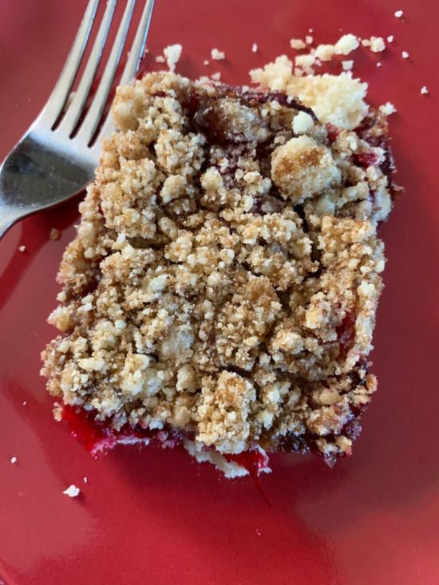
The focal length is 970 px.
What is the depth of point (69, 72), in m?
0.31
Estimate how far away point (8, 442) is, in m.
0.30
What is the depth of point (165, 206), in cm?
26.7
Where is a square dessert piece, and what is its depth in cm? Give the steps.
Pixel: (224, 278)
Endpoints: (186, 447), (266, 92)
Apparent size = sqrt((266 - 186)^2 + (447 - 92)^2) = 364 px
Actual size: about 9.8 cm
Depth = focal length * actual size / apparent size = 970 * 9.8 / 364 = 26.1 cm
